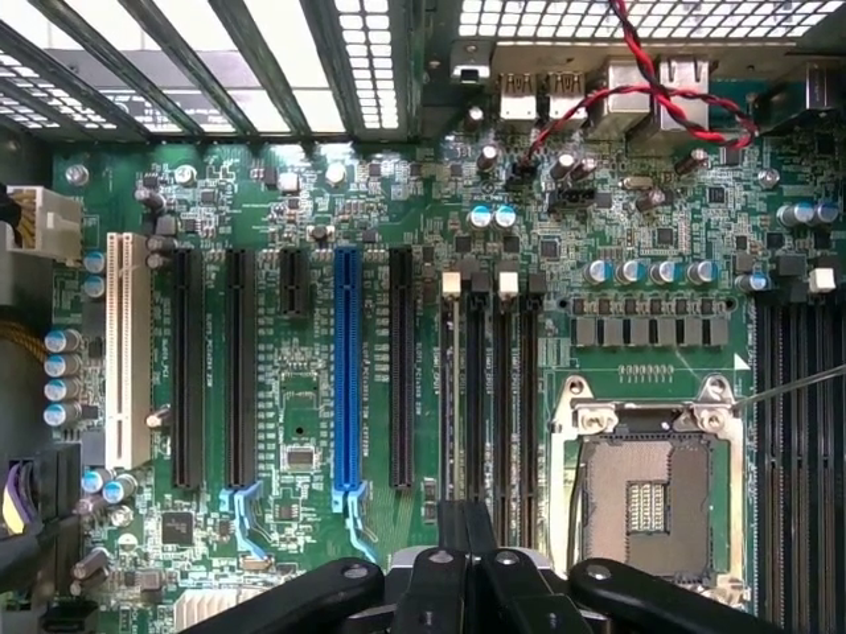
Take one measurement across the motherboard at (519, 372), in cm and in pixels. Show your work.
True size ≈ 27.3 cm
Endpoints: (56, 392), (770, 362)
Size in pixels = √((770 − 56)² + (392 − 362)²) = 715 px
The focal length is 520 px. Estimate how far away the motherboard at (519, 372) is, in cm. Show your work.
Depth = focal length × true size ÷ size in pixels = 520 × 27.3 ÷ 715 = 19.9 cm
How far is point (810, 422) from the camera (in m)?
0.204
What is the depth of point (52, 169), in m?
0.201
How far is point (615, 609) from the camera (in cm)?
8.8
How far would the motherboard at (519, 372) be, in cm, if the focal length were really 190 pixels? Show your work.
Depth = focal length × true size ÷ size in pixels = 190 × 27.3 ÷ 715 = 7.3 cm
